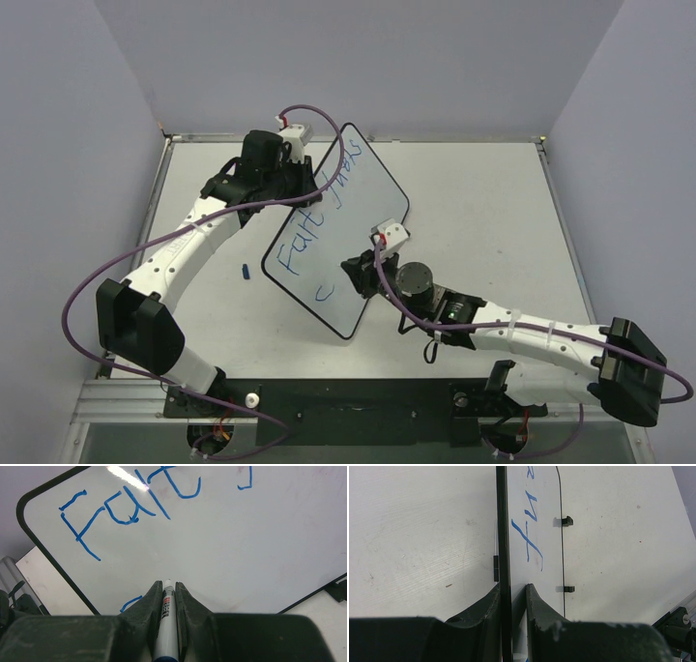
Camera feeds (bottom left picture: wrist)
1. What's the depth to the spot at <315, 519>?
(a) 11.3 centimeters
(b) 16.9 centimeters
(c) 37.5 centimeters
(d) 25.2 centimeters
(d)
2. Tell me the distance from the camera to the white marker near <166, 608>.
(a) 10.1 centimeters
(b) 21.5 centimeters
(a)
3. So how far away from us is the board near <253, 548> in this picture?
(a) 24.5 centimeters
(b) 50.3 centimeters
(a)
4. What's the z-distance of the spot at <159, 530> from the camera?
(a) 2.9 centimeters
(b) 21.0 centimeters
(c) 5.7 centimeters
(d) 10.9 centimeters
(b)
5. Say the depth of the spot at <319, 537>.
(a) 57.5 centimeters
(b) 26.4 centimeters
(c) 12.1 centimeters
(d) 125.2 centimeters
(b)
6. Which sits closer to the camera, the spot at <205, 510> or the spot at <278, 632>, in this frame?
(a) the spot at <278, 632>
(b) the spot at <205, 510>
(a)
